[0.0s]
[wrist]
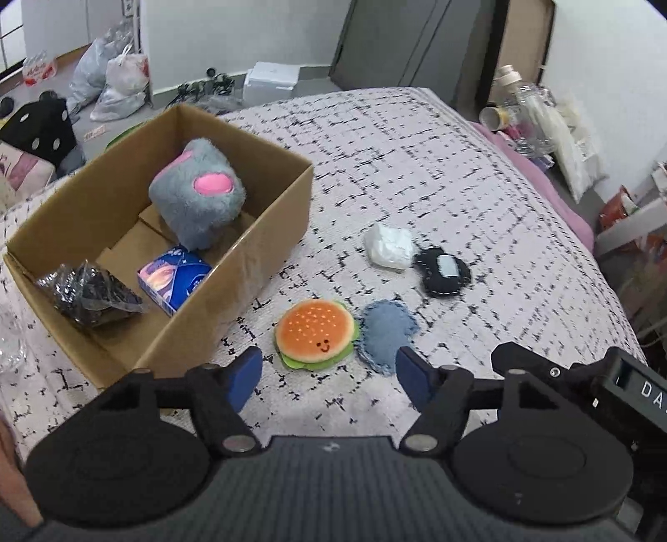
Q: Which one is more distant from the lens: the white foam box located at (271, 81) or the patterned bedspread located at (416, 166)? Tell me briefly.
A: The white foam box, by depth.
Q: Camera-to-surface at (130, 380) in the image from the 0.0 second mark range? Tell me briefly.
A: 7.9 cm from the camera.
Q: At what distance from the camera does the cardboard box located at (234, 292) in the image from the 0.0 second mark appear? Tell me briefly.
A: Approximately 19.4 cm.
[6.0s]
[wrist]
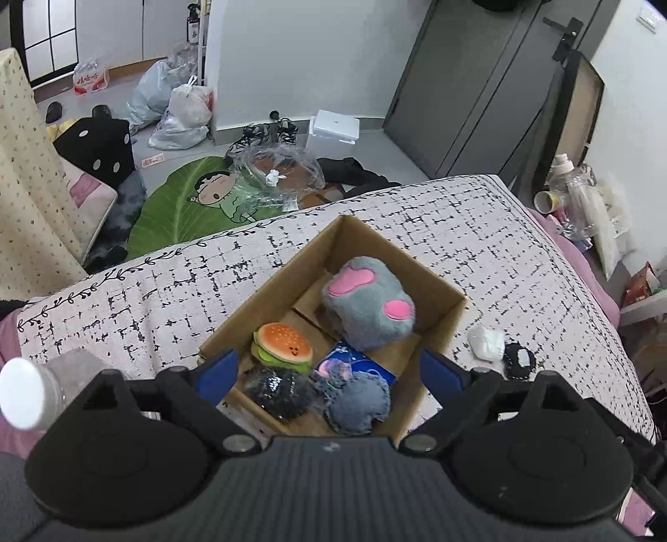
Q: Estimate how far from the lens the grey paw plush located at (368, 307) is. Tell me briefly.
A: Estimated at 26.5 cm.
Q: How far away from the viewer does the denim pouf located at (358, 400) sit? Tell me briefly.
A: That's 25.0 cm.
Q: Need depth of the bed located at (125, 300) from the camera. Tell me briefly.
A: The camera is 28.3 cm from the bed located at (125, 300).
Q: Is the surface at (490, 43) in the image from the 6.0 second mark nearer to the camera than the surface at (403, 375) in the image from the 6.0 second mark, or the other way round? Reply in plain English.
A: Should be the surface at (403, 375) in the image from the 6.0 second mark.
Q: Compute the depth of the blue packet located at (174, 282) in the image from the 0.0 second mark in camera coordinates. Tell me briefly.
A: It's 21.2 cm away.
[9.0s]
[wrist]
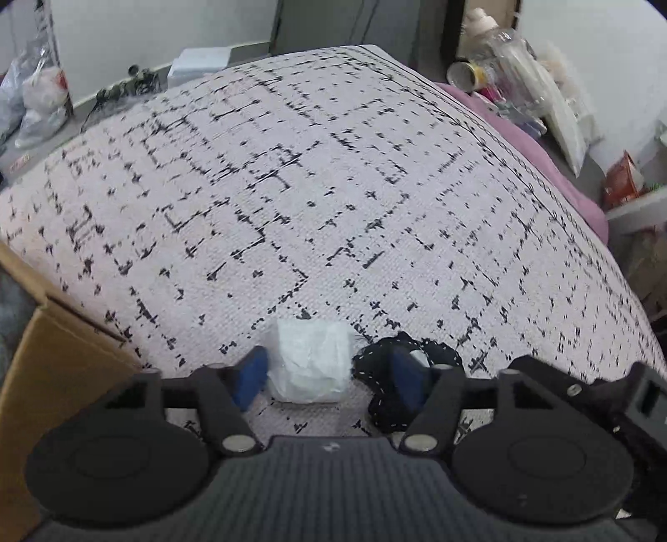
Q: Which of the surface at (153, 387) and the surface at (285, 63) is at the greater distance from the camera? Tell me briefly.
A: Farther: the surface at (285, 63)
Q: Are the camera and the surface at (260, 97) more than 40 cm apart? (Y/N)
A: N
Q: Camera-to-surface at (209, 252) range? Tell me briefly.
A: 17.7 cm or so.
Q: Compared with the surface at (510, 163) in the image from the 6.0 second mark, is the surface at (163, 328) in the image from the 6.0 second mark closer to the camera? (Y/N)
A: Y
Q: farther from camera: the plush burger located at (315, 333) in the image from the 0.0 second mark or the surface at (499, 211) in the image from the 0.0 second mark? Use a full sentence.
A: It's the surface at (499, 211) in the image from the 0.0 second mark.
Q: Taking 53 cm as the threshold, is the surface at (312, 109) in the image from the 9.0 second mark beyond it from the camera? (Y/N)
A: N
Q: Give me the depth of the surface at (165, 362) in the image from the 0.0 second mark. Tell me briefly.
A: Estimated at 14.3 cm.
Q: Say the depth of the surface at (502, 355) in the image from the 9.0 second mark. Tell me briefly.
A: It's about 18.6 cm away.
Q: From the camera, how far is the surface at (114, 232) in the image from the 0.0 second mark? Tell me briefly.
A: Close to 23.4 cm.
